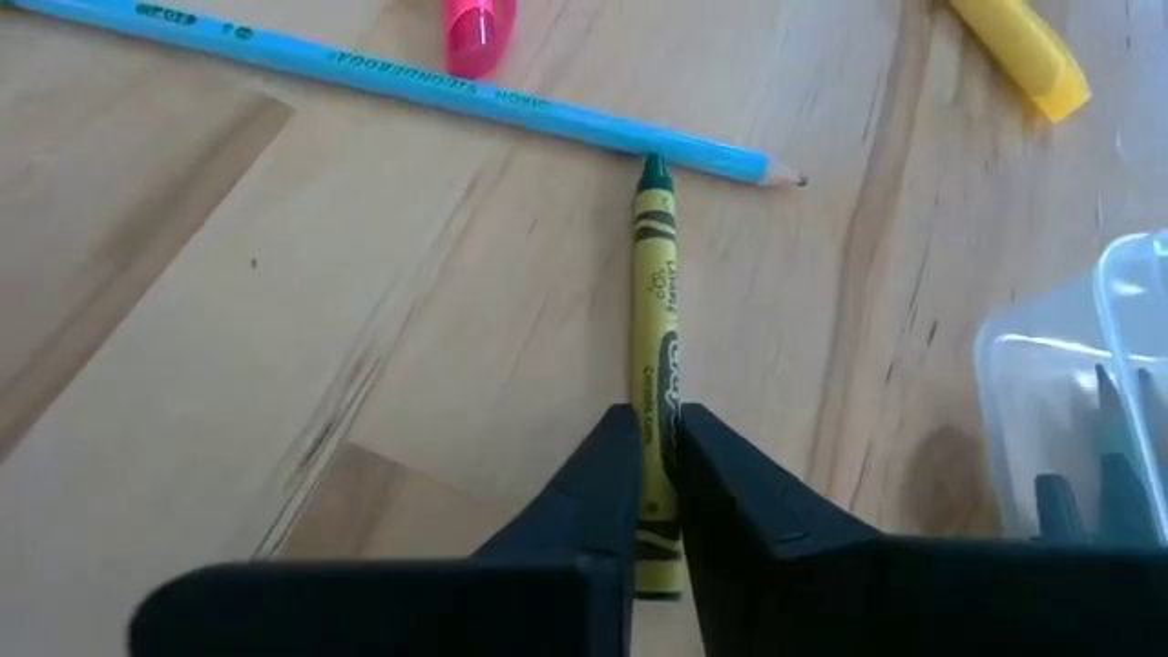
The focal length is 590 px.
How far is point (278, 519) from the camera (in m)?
0.086
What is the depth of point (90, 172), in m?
0.097
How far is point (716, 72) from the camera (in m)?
0.127
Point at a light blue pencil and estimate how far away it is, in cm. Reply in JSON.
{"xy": [201, 33], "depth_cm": 10.4}
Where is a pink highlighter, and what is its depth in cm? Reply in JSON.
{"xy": [471, 28], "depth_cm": 11.3}
